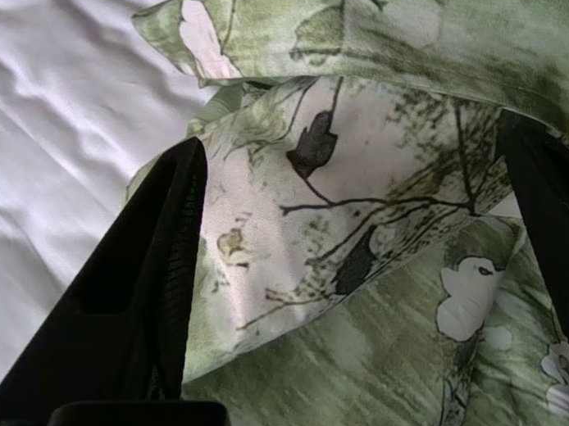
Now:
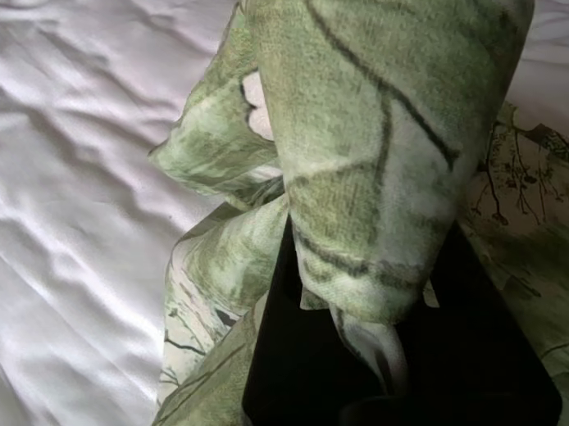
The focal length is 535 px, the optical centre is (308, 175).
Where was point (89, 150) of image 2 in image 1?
[116, 32]
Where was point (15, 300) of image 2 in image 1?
[42, 176]
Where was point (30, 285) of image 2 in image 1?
[58, 162]
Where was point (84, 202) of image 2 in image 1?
[113, 83]
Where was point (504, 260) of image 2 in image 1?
hidden
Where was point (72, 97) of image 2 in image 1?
out of view
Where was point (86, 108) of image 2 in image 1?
out of view
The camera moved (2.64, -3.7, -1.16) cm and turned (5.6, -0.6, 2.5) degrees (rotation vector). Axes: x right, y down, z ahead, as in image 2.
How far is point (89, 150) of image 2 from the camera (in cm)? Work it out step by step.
In image 1: (116, 32)
Lens distortion: small
Corrected for the turn = (116, 32) rotated by (-5.6, 0.6, -2.5) degrees = (121, 95)
Disparity in y = 95 - 150 = -55 px
Pixels from centre = 95 - 175 = -80 px
Depth = (focal length · move down - pixels from centre · move ahead) / disparity = (535 · (-3.7) - (-80) · (-1.16)) / (-55) = (-1979.5 - 92.8) / (-55) = -2072.3 / (-55) = 37.7 cm
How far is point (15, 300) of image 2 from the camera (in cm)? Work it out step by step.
In image 1: (42, 176)
Lens distortion: small
Corrected for the turn = (42, 176) rotated by (-5.6, 0.6, -2.5) degrees = (49, 240)
Disparity in y = 240 - 300 = -60 px
Pixels from centre = 240 - 175 = 65 px
Depth = (focal length · move down - pixels from centre · move ahead) / disparity = (535 · (-3.7) - 65 · (-1.16)) / (-60) = (-1979.5 - (-75.4)) / (-60) = -1904.1 / (-60) = 31.7 cm
